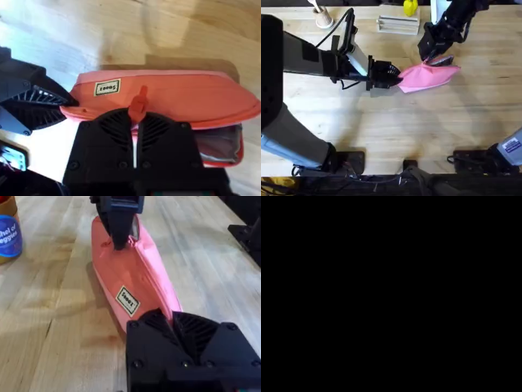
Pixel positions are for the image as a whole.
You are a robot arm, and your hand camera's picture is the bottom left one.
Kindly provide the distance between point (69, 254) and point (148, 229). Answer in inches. about 8.2 in
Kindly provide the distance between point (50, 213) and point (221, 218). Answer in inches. about 18.5 in
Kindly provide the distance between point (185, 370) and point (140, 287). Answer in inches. about 5.2 in
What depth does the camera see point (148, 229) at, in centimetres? about 48.8 cm
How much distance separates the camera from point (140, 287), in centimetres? about 22.0 cm
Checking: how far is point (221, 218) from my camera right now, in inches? about 22.7 in
